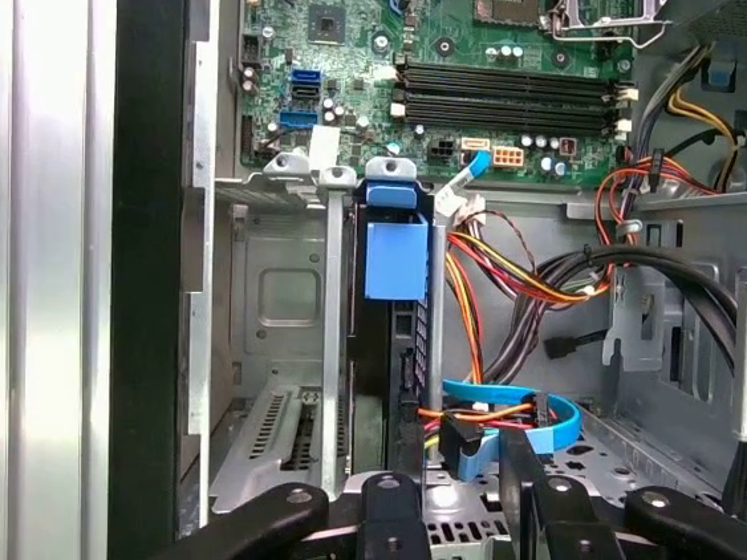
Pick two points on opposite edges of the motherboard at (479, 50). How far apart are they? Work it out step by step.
True span ≈ 24.8 cm
Edges: (242, 43), (632, 56)
Span in the image = √((632 − 242)² + (56 − 43)²) = 390 px
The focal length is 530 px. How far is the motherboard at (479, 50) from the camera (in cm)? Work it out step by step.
Depth = focal length × true span ÷ span in the image = 530 × 24.8 ÷ 390 = 33.7 cm
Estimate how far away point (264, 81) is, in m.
0.311
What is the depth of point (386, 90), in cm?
32.4
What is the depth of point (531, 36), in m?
0.338
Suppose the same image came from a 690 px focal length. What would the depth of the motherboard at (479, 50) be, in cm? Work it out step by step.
Depth = focal length × true span ÷ span in the image = 690 × 24.8 ÷ 390 = 43.9 cm
